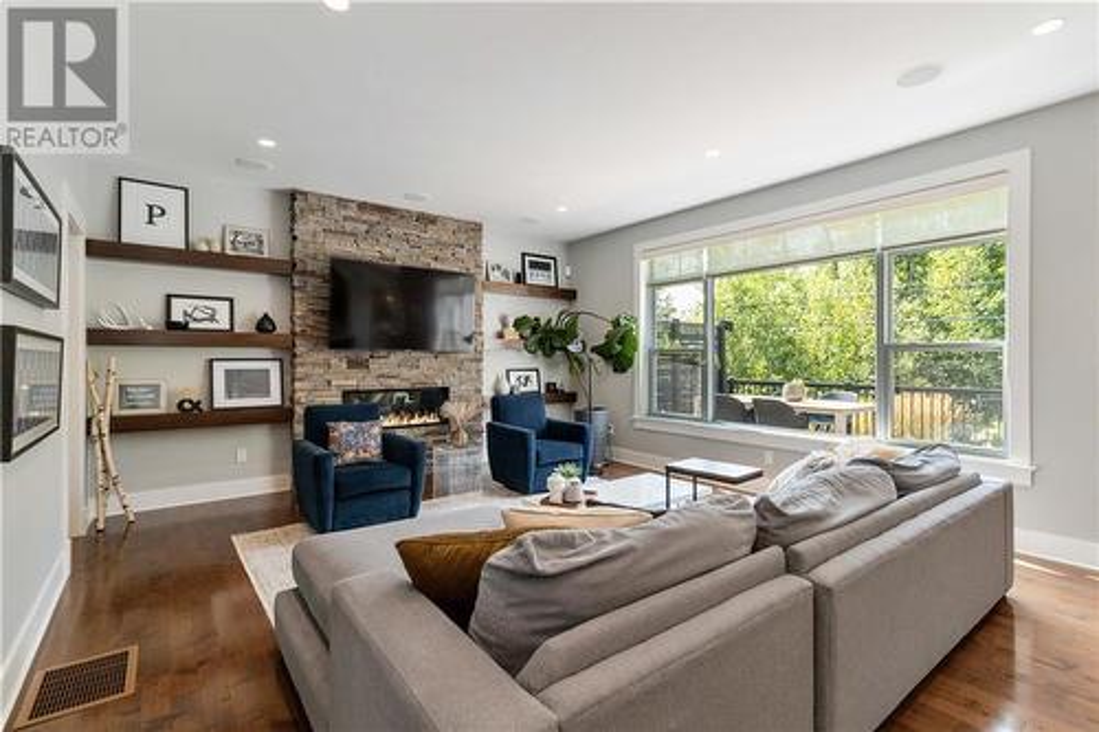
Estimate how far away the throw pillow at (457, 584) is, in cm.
128.8
